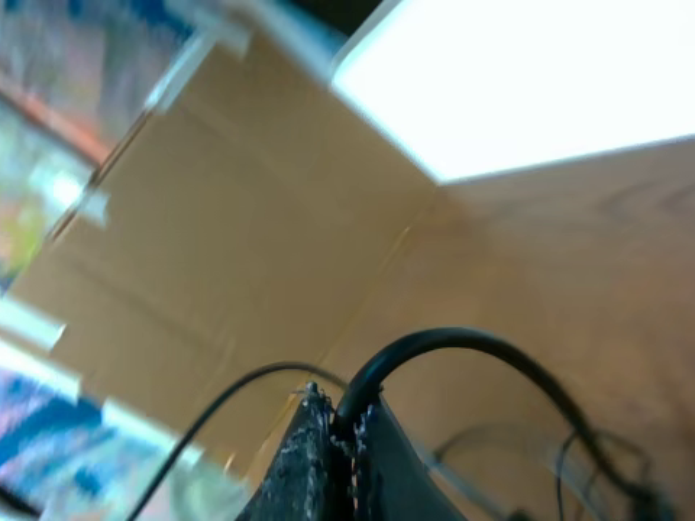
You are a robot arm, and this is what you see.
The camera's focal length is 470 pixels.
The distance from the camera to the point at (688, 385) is 16.3 in.
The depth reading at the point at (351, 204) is 41.5 in.
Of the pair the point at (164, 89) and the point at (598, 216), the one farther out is the point at (164, 89).
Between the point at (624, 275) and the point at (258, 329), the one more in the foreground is the point at (624, 275).
